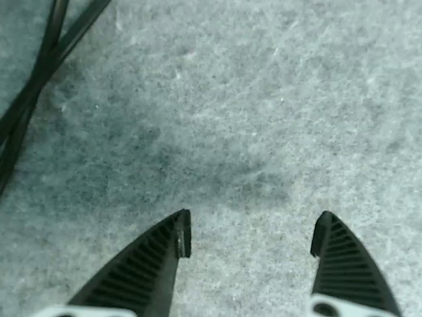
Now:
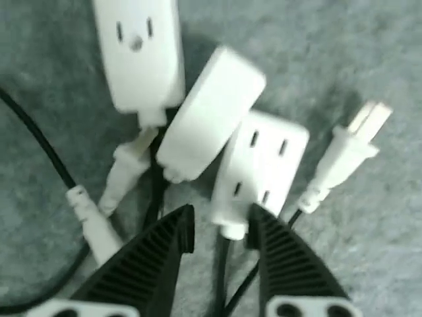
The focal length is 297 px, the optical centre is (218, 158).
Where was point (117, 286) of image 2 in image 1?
on the gripper
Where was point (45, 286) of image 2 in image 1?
out of view
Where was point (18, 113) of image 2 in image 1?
out of view
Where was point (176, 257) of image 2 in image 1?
on the gripper
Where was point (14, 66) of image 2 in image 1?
out of view
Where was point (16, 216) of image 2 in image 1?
out of view
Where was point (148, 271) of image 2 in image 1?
on the gripper
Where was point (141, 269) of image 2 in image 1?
on the gripper
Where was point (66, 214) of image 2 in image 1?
out of view
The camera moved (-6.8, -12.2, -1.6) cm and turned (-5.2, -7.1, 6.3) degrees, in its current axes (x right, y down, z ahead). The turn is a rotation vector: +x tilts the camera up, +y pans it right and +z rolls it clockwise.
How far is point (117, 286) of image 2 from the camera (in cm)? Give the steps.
Match in image 1: it moves with the camera, so can't triangulate
Estimated depth ≈ 8.3 cm
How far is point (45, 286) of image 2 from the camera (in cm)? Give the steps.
Match in image 1: out of view, so can't triangulate
Estimated depth ≈ 16.1 cm
